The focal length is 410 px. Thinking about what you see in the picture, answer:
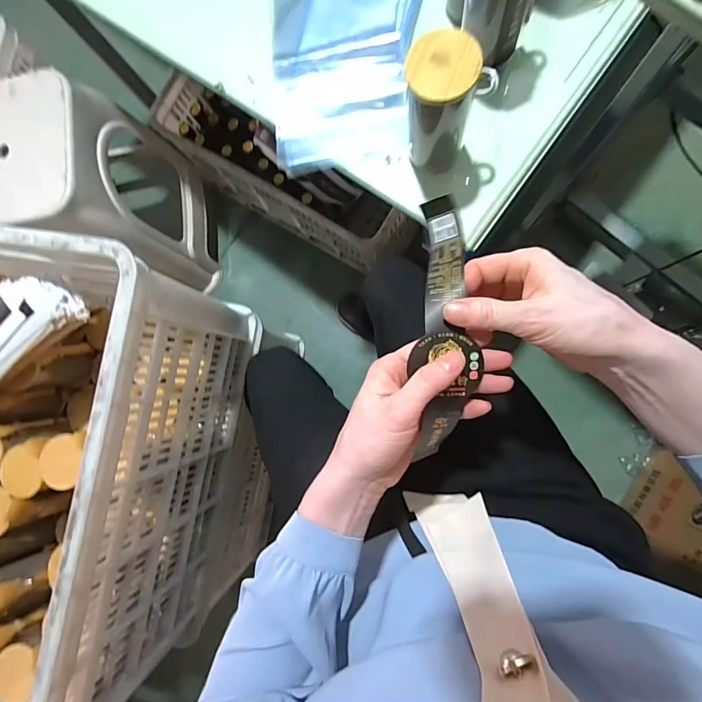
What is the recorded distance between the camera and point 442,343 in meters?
0.32

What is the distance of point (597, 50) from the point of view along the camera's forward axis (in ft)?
1.56

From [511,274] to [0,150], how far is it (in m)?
0.92

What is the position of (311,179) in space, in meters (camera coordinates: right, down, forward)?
(-0.086, -0.373, 0.890)

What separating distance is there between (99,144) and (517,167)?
75.6 centimetres

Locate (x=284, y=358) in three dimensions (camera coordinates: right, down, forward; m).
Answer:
(-0.109, 0.012, 0.679)

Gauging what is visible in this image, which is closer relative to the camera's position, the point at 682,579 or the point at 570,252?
the point at 682,579

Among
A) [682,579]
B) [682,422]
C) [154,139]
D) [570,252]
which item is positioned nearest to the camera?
[682,422]

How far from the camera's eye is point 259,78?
528mm

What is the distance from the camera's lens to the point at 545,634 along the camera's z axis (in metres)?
0.28

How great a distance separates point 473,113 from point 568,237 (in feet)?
2.24

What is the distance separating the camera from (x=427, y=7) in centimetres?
51.0

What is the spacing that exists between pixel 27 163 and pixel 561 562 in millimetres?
1003

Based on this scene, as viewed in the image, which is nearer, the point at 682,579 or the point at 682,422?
the point at 682,422

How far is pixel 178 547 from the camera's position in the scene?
2.105 ft

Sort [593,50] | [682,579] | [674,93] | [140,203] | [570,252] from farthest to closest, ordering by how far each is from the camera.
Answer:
[140,203] > [570,252] > [682,579] > [674,93] > [593,50]

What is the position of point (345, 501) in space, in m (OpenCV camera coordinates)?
(-0.004, 0.113, 0.313)

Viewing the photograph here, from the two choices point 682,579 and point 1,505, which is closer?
point 1,505

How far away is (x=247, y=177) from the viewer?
0.87 meters

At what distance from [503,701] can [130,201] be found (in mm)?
1356

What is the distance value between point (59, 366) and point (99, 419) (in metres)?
0.32

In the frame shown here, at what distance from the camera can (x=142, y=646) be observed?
580 millimetres

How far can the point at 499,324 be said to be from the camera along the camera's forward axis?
29.3 centimetres
